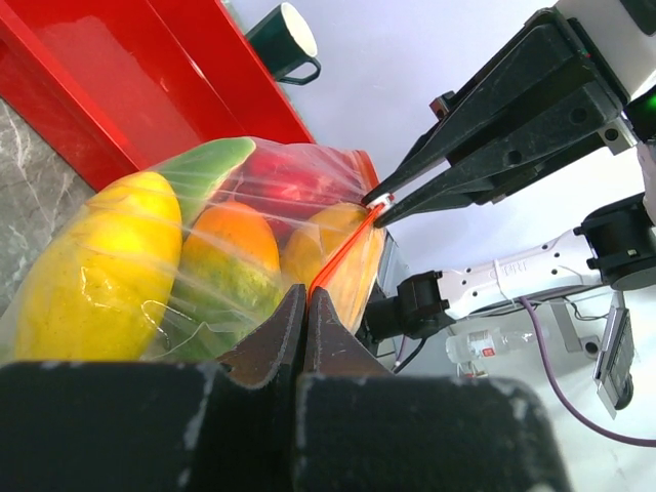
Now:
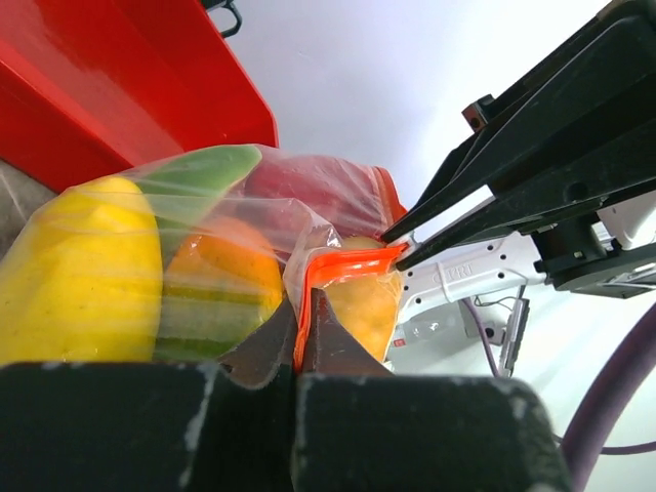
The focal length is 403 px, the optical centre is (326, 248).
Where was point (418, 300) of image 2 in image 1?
[475, 294]
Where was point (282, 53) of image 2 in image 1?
[360, 88]
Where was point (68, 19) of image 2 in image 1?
[194, 87]
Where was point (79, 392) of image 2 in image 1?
on the gripper
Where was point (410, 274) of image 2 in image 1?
[469, 270]
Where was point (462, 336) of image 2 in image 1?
[562, 350]
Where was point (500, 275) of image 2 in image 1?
[553, 271]
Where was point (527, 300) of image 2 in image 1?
[626, 310]
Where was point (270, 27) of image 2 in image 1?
[349, 67]
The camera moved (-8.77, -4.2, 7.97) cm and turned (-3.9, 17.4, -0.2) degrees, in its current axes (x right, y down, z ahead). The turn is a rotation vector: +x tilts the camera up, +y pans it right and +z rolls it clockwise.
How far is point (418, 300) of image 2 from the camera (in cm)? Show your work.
Same point in image 1: (475, 294)
Lens distortion: small
Without the rotation = (475, 294) rotated by (3.9, -17.4, 0.2) degrees = (346, 265)
Parallax in x = 346 - 418 = -72 px
Pixels from centre = 346 - 326 = 20 px
Depth = (focal length × move right - pixels from centre × move ahead) / parallax = (403 × (-8.77) - 20 × 7.97) / (-72) = (-3534.31 - 159.4) / (-72) = -3693.71 / (-72) = 51.3 cm
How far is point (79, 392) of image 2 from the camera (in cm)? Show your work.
Same point in image 1: it moves with the camera, so can't triangulate
Estimated depth ≈ 3.2 cm
